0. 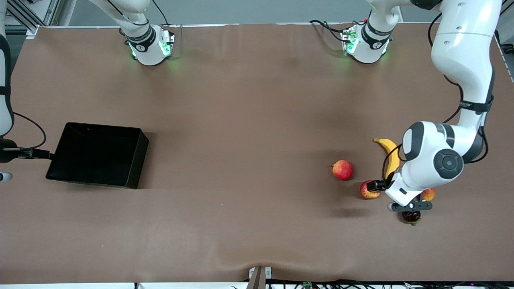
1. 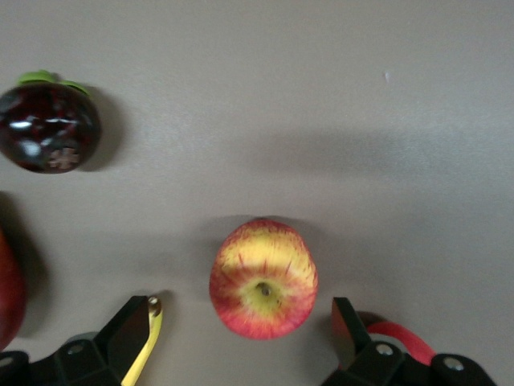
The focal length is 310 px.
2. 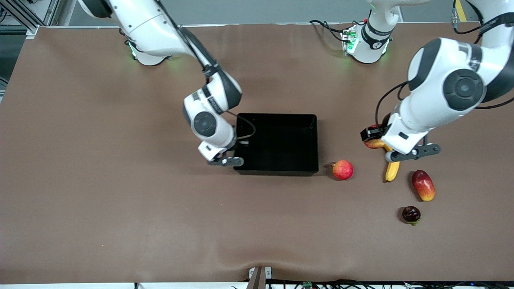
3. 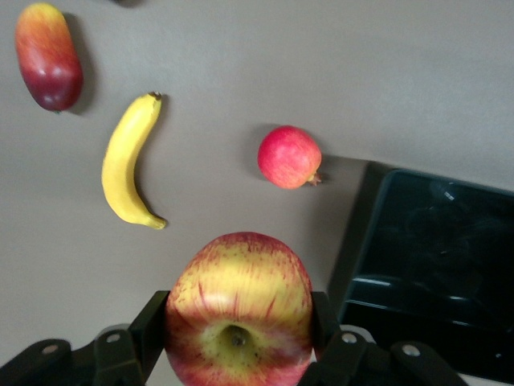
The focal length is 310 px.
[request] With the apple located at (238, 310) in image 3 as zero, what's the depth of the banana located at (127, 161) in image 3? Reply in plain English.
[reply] Around 28.9cm deeper.
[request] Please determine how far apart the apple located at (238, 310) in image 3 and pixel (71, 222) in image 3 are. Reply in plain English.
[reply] The distance is about 45.3cm.
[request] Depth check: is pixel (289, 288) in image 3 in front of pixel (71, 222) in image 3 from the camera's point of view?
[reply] yes
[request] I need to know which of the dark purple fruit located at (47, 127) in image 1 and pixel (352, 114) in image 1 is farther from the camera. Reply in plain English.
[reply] It's pixel (352, 114) in image 1.
